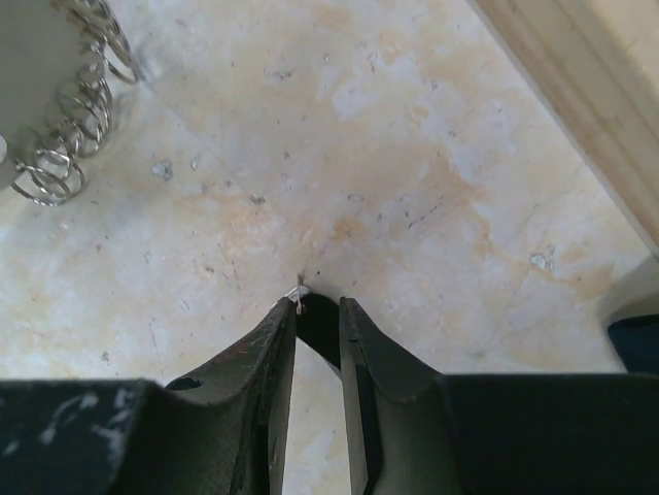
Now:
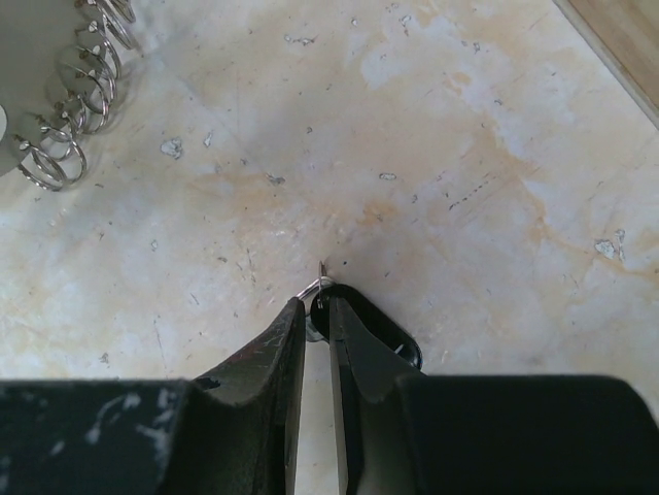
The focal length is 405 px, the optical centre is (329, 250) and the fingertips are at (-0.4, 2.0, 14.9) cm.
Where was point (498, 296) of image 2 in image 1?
[449, 301]
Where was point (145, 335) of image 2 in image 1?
[142, 336]
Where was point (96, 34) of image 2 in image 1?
[95, 73]
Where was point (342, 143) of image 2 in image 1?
[316, 168]
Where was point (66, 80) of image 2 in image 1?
[65, 108]
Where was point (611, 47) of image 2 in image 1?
[546, 91]
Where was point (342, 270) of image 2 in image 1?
[316, 279]
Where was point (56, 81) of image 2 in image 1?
[55, 110]
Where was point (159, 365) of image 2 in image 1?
[154, 362]
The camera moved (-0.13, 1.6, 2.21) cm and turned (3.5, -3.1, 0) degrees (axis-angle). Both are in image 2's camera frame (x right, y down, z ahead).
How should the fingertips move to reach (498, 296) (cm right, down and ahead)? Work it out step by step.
Match in image 1: (449, 301)
Lens distortion: small
Corrected for the turn = (449, 301) rotated by (-3.5, 3.1, 0) degrees = (475, 328)
Parallax in y = 328 - 296 = 32 px
Pixels from centre = 328 - 250 = 78 px
Depth = (focal length * move down - pixels from centre * move ahead) / parallax = (405 * 1.6 - 78 * 2.21) / 32 = (648 - 172.38) / 32 = 475.62 / 32 = 14.9 cm
Right of the camera = (x - centre x) * depth / focal length = (498 - 329) * 14.9 / 405 = 6.2 cm
Down from the camera = (y - centre y) * depth / focal length = (296 - 250) * 14.9 / 405 = 1.7 cm
From the fingertips = (right, down, depth) - fingertips = (6.2, 1.7, 14.9) - (-0.4, 2.0, 14.9) = (6.6, -0.3, 0.0) cm
Between the fingers? no
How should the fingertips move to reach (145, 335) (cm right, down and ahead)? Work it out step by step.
Match in image 1: (142, 336)
Lens distortion: small
Corrected for the turn = (142, 336) rotated by (-3.5, 3.1, 0) degrees = (165, 360)
Parallax in y = 360 - 335 = 25 px
Pixels from centre = 360 - 250 = 110 px
Depth = (focal length * move down - pixels from centre * move ahead) / parallax = (405 * 1.6 - 110 * 2.21) / 25 = (648 - 243.1) / 25 = 404.9 / 25 = 16.2 cm
Right of the camera = (x - centre x) * depth / focal length = (145 - 329) * 16.2 / 405 = -7.4 cm
Down from the camera = (y - centre y) * depth / focal length = (335 - 250) * 16.2 / 405 = 3.4 cm
From the fingertips = (right, down, depth) - fingertips = (-7.4, 3.4, 16.2) - (-0.4, 2.0, 14.9) = (-7.0, 1.4, 1.3) cm
Between the fingers? no
